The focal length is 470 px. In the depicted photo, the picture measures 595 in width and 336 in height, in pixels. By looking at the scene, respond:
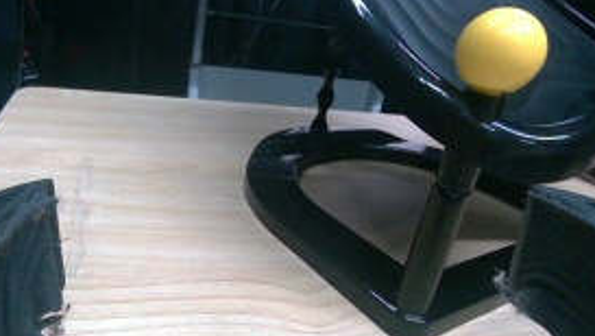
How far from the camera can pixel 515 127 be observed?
0.198 metres

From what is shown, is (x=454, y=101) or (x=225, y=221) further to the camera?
(x=225, y=221)

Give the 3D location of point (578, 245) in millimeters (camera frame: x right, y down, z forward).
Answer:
(46, 13, 82)

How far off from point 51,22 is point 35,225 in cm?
200.5

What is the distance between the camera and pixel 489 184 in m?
0.445

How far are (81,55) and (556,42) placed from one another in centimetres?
176.6

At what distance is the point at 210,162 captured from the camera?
1.270ft

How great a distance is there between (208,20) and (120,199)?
152.0 cm

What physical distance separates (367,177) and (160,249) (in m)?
0.216

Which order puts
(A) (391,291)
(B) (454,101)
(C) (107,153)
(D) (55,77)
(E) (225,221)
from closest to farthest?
1. (B) (454,101)
2. (A) (391,291)
3. (E) (225,221)
4. (C) (107,153)
5. (D) (55,77)

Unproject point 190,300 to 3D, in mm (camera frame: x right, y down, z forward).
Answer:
(-53, 65, 225)

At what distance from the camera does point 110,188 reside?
1.022 ft

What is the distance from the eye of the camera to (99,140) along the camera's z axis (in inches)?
15.09

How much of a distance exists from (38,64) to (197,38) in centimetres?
62.8

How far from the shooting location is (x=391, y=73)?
21.0cm

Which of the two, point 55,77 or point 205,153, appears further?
point 55,77

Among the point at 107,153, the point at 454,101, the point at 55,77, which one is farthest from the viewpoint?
the point at 55,77

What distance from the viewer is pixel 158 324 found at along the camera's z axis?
206 mm

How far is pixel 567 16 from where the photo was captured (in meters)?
0.405

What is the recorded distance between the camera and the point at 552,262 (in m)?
0.087

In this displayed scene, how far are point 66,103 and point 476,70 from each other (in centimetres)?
39.8

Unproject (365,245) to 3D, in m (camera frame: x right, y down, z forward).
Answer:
(0.039, 0.046, 0.284)

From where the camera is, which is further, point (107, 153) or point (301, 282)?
point (107, 153)
